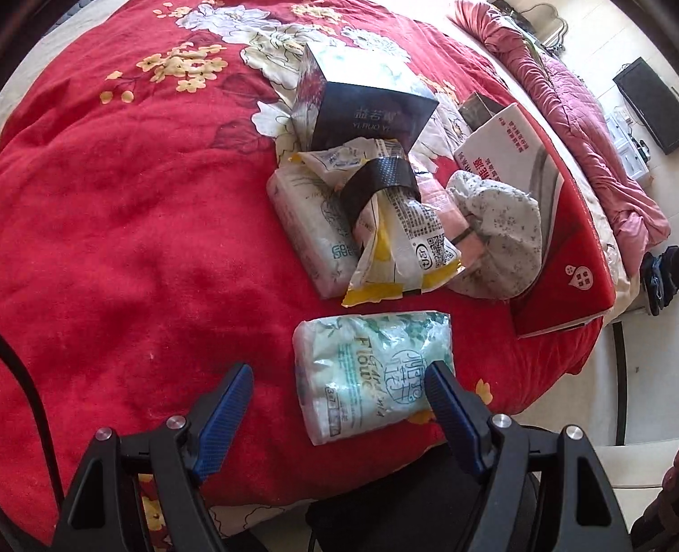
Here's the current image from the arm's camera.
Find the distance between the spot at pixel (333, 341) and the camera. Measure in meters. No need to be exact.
0.11m.
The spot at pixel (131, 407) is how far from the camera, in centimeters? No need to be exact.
9cm.
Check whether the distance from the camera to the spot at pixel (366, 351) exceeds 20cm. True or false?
False.
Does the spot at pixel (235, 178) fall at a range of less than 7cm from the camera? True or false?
False.
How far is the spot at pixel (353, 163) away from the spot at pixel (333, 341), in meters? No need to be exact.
0.09m.
